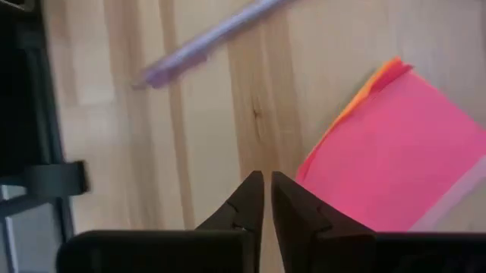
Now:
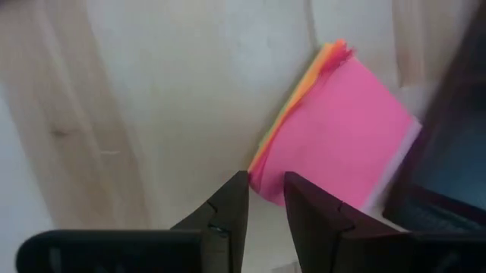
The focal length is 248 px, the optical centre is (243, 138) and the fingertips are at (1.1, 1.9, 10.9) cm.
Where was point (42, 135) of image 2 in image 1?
[247, 115]
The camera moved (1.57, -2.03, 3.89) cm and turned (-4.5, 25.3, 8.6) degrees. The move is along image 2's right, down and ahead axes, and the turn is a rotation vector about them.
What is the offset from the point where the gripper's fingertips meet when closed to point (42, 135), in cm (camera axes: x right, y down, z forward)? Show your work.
Same point in image 1: (247, 115)
Lens distortion: small
Corrected for the turn = (247, 115) rotated by (4.5, -25.3, -8.6) degrees = (125, 100)
Disparity in x = 125 − 42 = 83 px
Pixels from centre = 125 − 243 = -118 px
Depth = (focal length × move right − pixels from centre × move ahead) ÷ disparity = (248 × 1.57 − (-118) × 3.89) ÷ 83 = (389.36 − (-459.02)) ÷ 83 = 848.38 ÷ 83 = 10.2 cm
Right of the camera = (x − centre x) × depth ÷ focal length = (42 − 243) × 10.2 ÷ 248 = -8.3 cm
Down from the camera = (y − centre y) × depth ÷ focal length = (135 − 138) × 10.2 ÷ 248 = -0.1 cm
From the fingertips = (right, down, depth) − fingertips = (-8.3, -0.1, 10.2) − (1.1, 1.9, 10.9) = (-9.4, -2.0, -0.7) cm
Between the fingers? no
